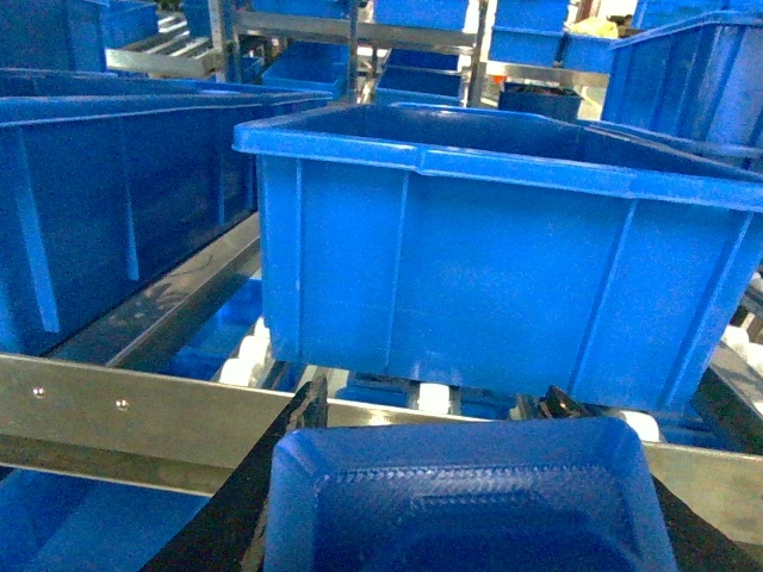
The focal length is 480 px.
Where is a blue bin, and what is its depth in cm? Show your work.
Pixel: (454, 505)
Edge pixels: (271, 495), (656, 495)
Span in the image = 656 − 271 = 385 px
Real span ≈ 4.9 cm
Distance = focal length × real span ÷ span in the image = 480 × 4.9 ÷ 385 = 6.1 cm
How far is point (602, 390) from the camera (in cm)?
34.1
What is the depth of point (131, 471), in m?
0.323
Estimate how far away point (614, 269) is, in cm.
29.6
